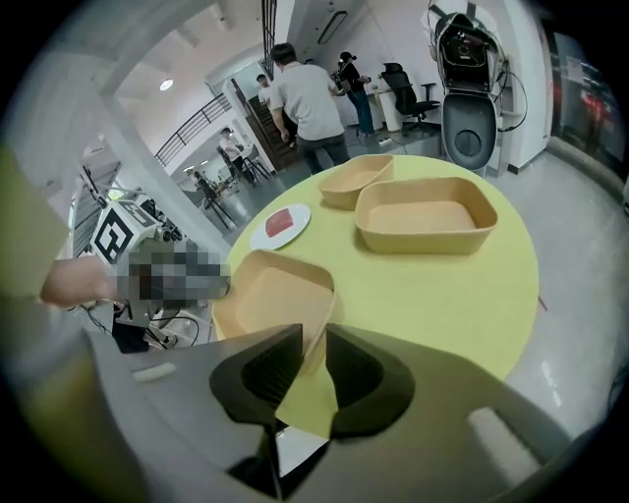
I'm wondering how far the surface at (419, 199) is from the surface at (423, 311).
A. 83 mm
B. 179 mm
B

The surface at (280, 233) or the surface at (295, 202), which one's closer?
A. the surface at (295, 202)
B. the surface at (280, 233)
B

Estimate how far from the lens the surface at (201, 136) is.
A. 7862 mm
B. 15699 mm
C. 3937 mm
C

